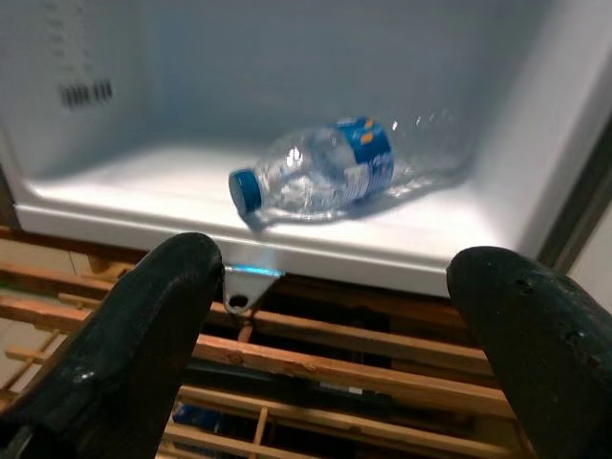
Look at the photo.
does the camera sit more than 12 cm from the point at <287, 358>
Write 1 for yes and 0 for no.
1
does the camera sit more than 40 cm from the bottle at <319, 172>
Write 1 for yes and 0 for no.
0
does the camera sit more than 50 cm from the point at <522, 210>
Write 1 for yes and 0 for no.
0
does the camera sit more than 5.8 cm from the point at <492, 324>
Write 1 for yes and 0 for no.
1
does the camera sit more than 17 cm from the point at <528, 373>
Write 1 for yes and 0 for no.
0
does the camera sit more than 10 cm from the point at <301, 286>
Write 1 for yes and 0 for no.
1
